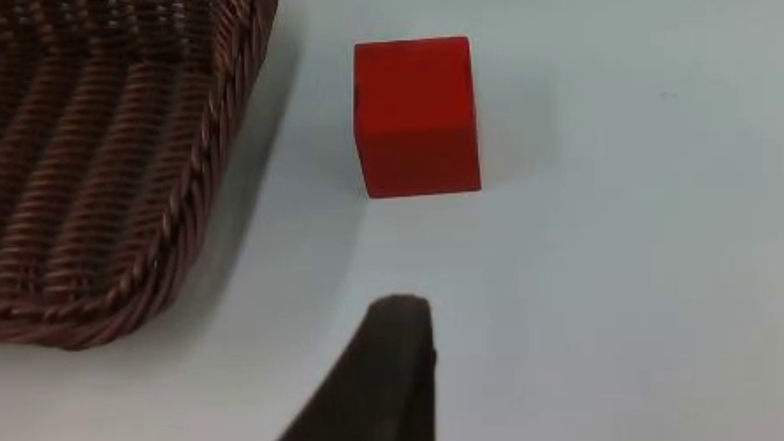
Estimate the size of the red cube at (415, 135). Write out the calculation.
Real size ≈ 6.7 cm
Edges: (408, 40), (420, 194)
Size in the image = √((420 − 408)² + (194 − 40)²) = 154 px
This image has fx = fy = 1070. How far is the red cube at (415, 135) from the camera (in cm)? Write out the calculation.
Depth = focal length × real size / size in the image = 1070 × 6.7 / 154 = 46.6 cm
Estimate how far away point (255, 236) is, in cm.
45.8
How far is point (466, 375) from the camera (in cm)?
41.2
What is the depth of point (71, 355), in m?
0.427
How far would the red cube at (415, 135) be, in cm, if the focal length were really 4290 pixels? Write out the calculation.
Depth = focal length × real size / size in the image = 4290 × 6.7 / 154 = 186.6 cm
